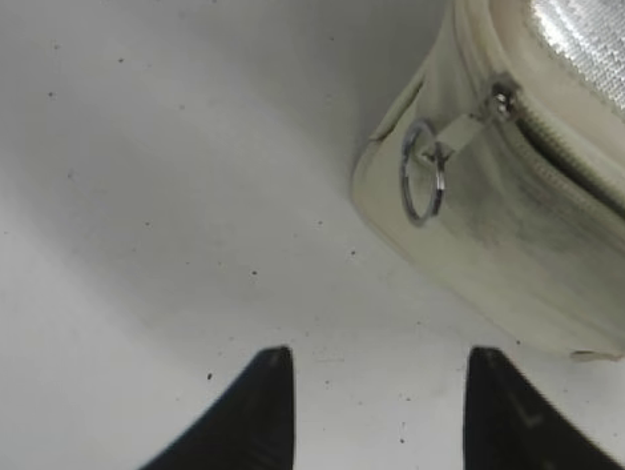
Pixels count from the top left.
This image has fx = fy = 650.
lateral and vertical gripper move to the zipper located at (567, 155): right: 43mm, up: 36mm
approach-axis distance from fingertips to the zipper located at (567, 155): 45mm
